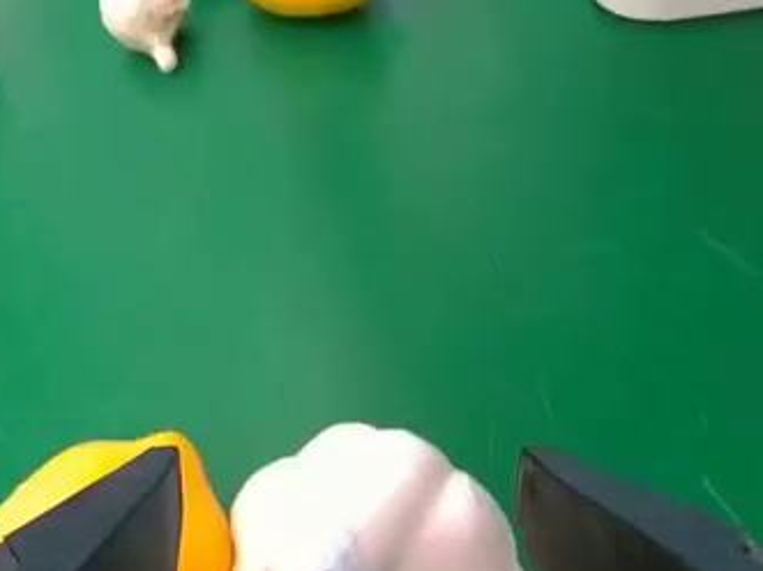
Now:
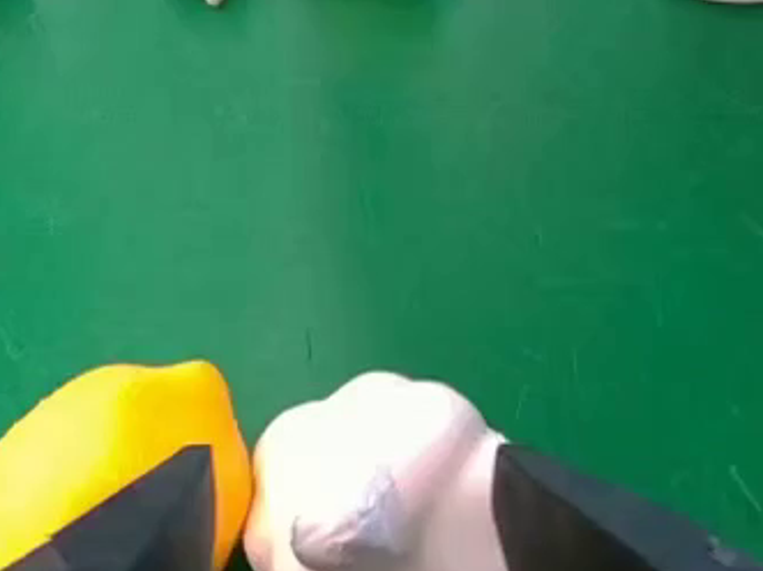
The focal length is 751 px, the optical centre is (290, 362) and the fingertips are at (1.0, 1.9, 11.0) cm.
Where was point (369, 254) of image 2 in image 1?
[338, 303]
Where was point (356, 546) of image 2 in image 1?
out of view
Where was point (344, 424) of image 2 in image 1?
[313, 480]
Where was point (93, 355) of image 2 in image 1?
[73, 434]
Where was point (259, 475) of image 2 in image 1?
[236, 538]
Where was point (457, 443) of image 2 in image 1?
[421, 490]
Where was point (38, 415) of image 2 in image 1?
[19, 495]
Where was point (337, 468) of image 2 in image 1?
[308, 524]
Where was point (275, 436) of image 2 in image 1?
[248, 497]
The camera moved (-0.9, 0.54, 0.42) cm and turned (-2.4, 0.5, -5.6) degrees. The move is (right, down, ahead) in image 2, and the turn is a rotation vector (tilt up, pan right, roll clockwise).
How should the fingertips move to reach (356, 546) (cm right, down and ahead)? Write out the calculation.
Match in image 1: out of view, so can't triangulate
Estimated depth ≈ 11.3 cm
Right of the camera = (x - centre x) × depth / focal length = (356 - 290) × 11.3 / 751 = 1.0 cm
Down from the camera = (y - centre y) × depth / focal length = (546 - 362) × 11.3 / 751 = 2.8 cm
From the fingertips = (right, down, depth) - fingertips = (1.0, 2.8, 11.3) - (1.0, 1.9, 11.0) = (0.0, 0.9, 0.3) cm
Would the fingertips close on that exact spot? yes
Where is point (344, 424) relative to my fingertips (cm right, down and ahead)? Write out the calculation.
Match in image 1: (313, 480)
Lens distortion: small
Corrected for the turn = (313, 480) rotated by (2.4, -0.5, 5.6) degrees = (296, 449)
Shift in x = 296 - 344 = -48 px
Pixels from centre = 296 - 290 = 6 px
Depth = (focal length × move right - pixels from centre × move ahead) / shift = (751 × (-0.9) - 6 × 0.42) / (-48) = (-675.9 - 2.52) / (-48) = -678.42 / (-48) = 14.1 cm
Right of the camera = (x - centre x) × depth / focal length = (344 - 290) × 14.1 / 751 = 1.0 cm
Down from the camera = (y - centre y) × depth / focal length = (424 - 362) × 14.1 / 751 = 1.2 cm
From the fingertips = (right, down, depth) - fingertips = (1.0, 1.2, 14.1) - (1.0, 1.9, 11.0) = (0.0, -0.7, 3.1) cm
Would the fingertips close on that exact spot? no
